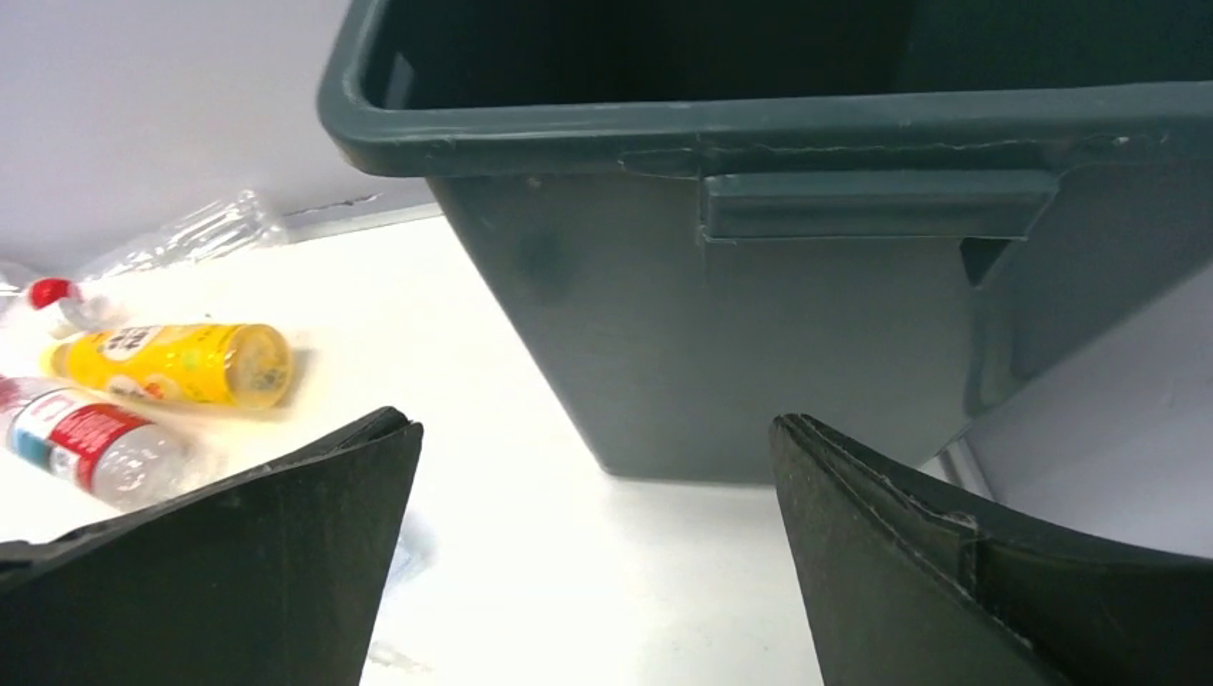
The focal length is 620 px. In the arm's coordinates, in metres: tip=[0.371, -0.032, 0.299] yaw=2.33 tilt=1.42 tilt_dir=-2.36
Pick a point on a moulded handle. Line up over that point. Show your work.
Moulded handle: at (874, 200)
Where the gripper would land: (646, 600)
Error right in the image: about 0.067 m
Error up in the image: about 0.036 m
Image right, in the arm's axes = (cos(yaw), sin(yaw)) = (cos(2.33), sin(2.33)) = (-0.688, 0.725)
Image up, in the arm's axes = (-sin(yaw), cos(yaw)) = (-0.725, -0.688)
Move = error right * image right + error up * image up = 0.067 * (-0.688, 0.725) + 0.036 * (-0.725, -0.688) = (-0.072, 0.024) m
Target = tip + move = (0.371, -0.032) + (-0.072, 0.024) = (0.299, -0.008) m
Distance to move = sqrt((-0.072)^2 + 0.024^2) = 0.076 m
Lined up already (within 0.02 m)? 0.076 >= 0.02, so no
